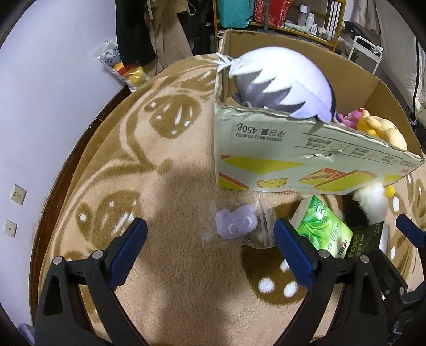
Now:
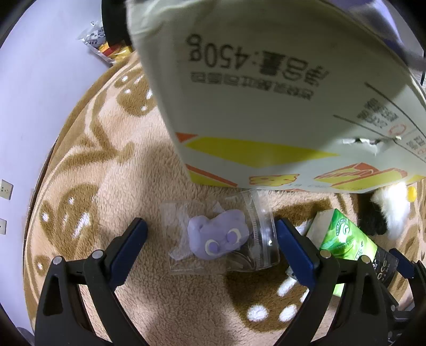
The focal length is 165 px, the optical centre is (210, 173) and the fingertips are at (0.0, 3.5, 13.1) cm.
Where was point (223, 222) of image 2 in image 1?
[240, 212]
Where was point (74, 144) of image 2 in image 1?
[114, 158]
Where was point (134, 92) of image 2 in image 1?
[165, 118]
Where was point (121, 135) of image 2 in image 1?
[156, 153]
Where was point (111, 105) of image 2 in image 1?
[145, 127]
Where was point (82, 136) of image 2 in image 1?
[121, 151]
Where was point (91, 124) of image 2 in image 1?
[128, 141]
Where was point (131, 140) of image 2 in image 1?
[169, 157]
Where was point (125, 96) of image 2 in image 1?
[157, 120]
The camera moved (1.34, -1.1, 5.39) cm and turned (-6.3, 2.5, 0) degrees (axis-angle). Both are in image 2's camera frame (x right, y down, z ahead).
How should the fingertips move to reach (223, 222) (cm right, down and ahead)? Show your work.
In image 1: (240, 212)
Lens distortion: small
With the camera's turn undone = (240, 212) rotated by (6.3, -2.5, 0) degrees = (232, 193)
Shift in y = 193 − 222 = -29 px
Pixels from centre = 193 − 173 = 20 px
Depth = (focal length × move down − pixels from centre × move ahead) / shift = (165 × (-1.1) − 20 × 5.39) / (-29) = (-181.5 − 107.8) / (-29) = -289.3 / (-29) = 10.0 cm
Right of the camera = (x − centre x) × depth / focal length = (223 − 210) × 10.0 / 165 = 0.8 cm
Down from the camera = (y − centre y) × depth / focal length = (222 − 173) × 10.0 / 165 = 3.0 cm
Offset = (right, down, depth) − fingertips = (0.8, 3.0, 10.0) − (0.0, 3.5, 13.1) = (0.8, -0.5, -3.1) cm
Would closing now pinch that exact spot? maybe
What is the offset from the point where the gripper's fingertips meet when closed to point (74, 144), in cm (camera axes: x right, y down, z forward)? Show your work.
In image 1: (114, 158)
Lens distortion: too large to triangulate
Depth by eye ≈ 14.7 cm
Right of the camera ≈ -16.5 cm
Down from the camera ≈ -3.5 cm
Offset = (right, down, depth) − fingertips = (-16.5, -3.5, 14.7) − (0.0, 3.5, 13.1) = (-16.5, -7.0, 1.6) cm
Would closing now pinch that exact spot? no
